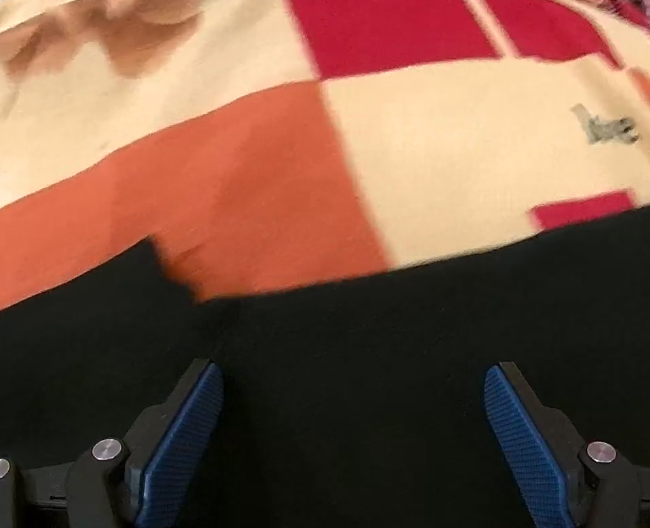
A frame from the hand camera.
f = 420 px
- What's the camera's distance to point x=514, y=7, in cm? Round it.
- 25 cm.
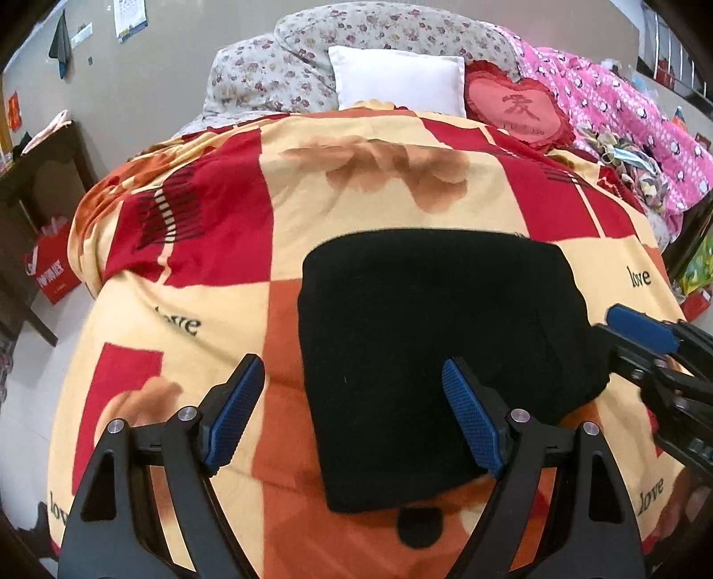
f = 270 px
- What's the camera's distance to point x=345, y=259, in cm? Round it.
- 16 cm.
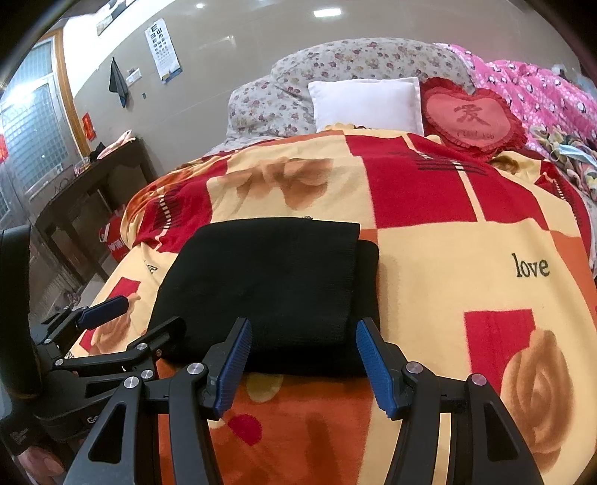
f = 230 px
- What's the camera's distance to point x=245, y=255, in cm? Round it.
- 21 cm.
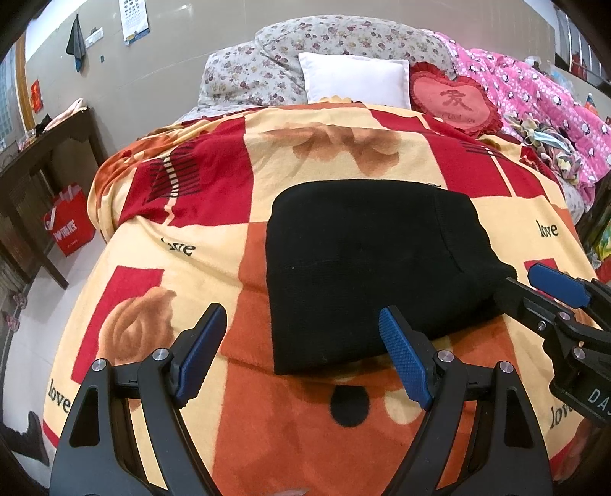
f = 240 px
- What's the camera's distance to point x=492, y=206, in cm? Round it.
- 24 cm.
